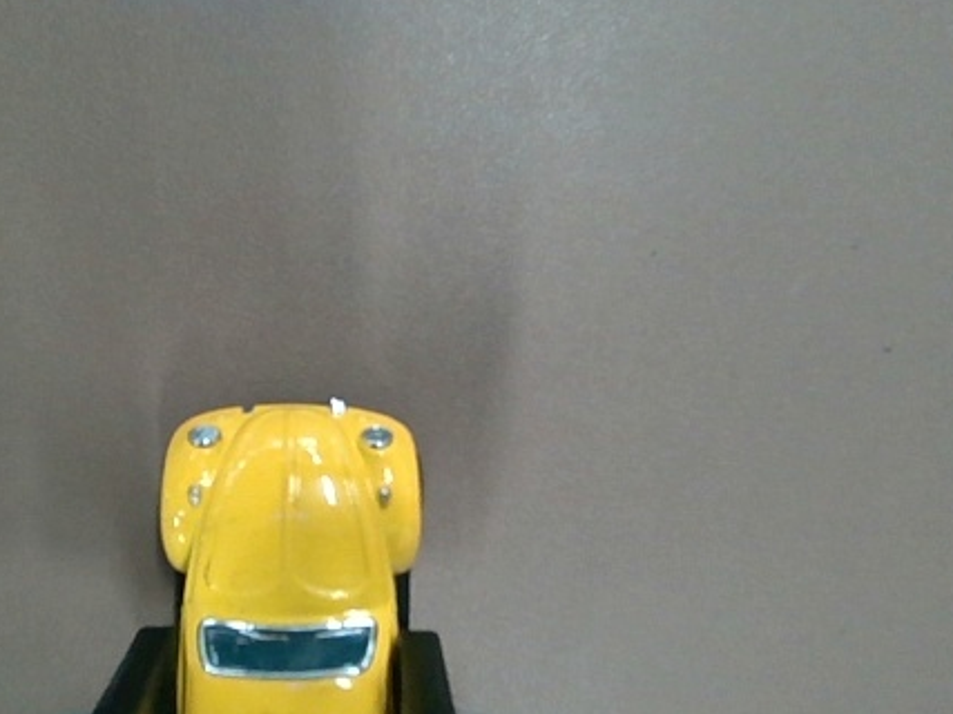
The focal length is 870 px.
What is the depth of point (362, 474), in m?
0.147
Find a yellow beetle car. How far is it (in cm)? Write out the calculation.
Position in the image: (291, 505)
Opposite edges: (181, 648), (393, 648)
Size in the image = 393 - 181 = 212 px
Actual size ≈ 3.5 cm
Depth = focal length × actual size / size in the image = 870 × 3.5 / 212 = 14.4 cm
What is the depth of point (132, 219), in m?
0.164
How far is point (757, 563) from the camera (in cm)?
17.1
